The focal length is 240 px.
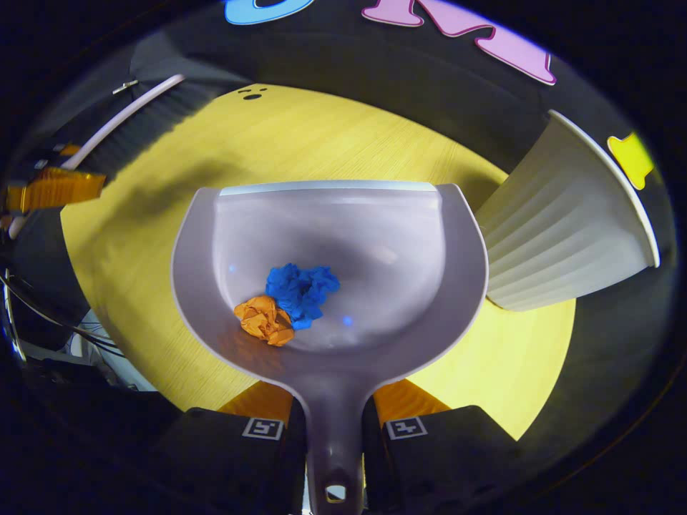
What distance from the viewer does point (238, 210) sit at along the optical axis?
16.1cm

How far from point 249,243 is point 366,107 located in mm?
422

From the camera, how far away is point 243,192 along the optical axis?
6.32 inches

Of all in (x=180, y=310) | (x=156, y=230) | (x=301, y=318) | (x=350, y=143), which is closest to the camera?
(x=180, y=310)

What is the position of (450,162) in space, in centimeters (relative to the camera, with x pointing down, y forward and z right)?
(-18.0, 32.4, 18.1)

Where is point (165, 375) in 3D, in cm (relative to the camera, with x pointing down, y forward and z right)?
(12.7, 14.0, -16.9)

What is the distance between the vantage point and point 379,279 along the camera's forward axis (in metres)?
0.156

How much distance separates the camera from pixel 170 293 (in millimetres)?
179

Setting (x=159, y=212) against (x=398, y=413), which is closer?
(x=398, y=413)

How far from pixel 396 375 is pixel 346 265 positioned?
89 millimetres

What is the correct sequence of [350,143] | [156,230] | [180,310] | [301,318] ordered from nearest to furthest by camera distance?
[180,310] < [301,318] < [156,230] < [350,143]

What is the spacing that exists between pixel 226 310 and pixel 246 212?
0.276 ft

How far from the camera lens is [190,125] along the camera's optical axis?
30.8 centimetres

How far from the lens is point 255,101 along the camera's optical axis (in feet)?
1.175

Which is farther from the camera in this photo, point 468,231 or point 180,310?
point 468,231

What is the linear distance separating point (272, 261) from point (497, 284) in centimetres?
21.6

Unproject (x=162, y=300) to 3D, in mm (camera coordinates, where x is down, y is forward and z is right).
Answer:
(48, 175, -182)

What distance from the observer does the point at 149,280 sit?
181 mm

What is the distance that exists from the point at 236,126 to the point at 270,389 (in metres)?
0.428

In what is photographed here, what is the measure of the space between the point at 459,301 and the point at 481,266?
28mm

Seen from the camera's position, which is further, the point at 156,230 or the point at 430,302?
the point at 156,230

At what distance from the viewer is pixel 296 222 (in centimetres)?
16.3

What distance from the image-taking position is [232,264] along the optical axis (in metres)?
0.155
